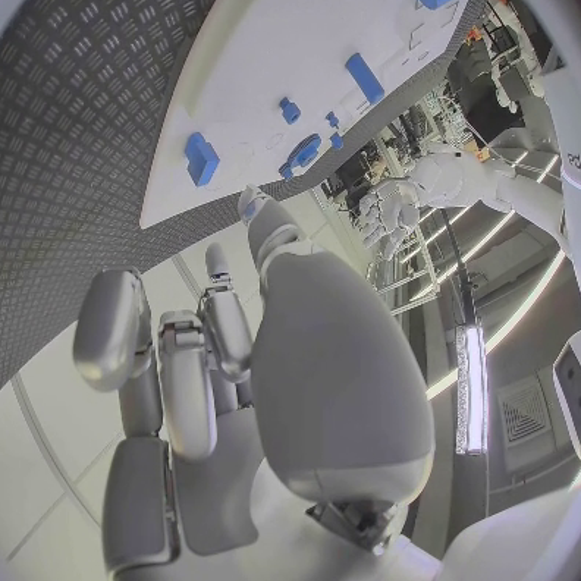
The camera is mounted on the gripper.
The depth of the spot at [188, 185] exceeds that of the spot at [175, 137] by 6.5 cm.
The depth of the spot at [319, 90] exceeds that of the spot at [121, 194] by 4.5 cm.
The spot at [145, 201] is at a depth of 13.7 cm.
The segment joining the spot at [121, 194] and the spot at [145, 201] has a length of 2.7 cm.
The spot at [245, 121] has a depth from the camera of 13.3 cm.
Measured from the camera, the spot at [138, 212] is 14.5 cm away.
